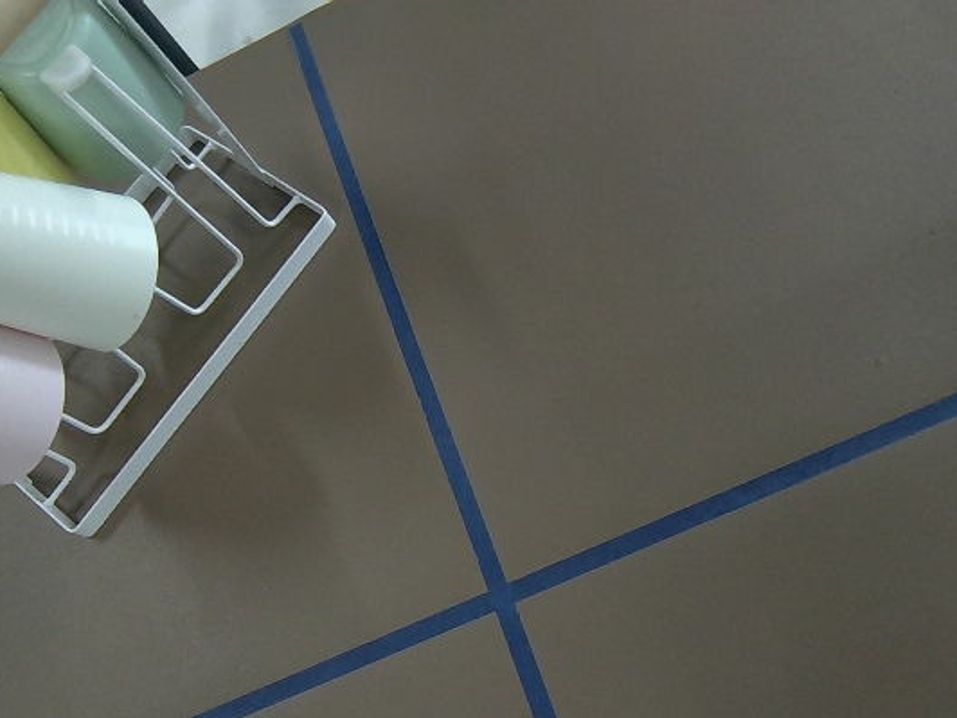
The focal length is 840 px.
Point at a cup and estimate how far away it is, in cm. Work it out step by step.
Position in the image: (35, 256)
Edge pixels: (22, 330), (50, 183)
Size in pixels = √((50 - 22)² + (330 - 183)²) = 150 px
Actual size ≈ 6.5 cm
Depth = focal length · actual size / size in pixels = 840 · 6.5 / 150 = 36.4 cm
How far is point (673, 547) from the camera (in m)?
0.387
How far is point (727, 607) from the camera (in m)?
0.374
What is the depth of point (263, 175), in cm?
49.4
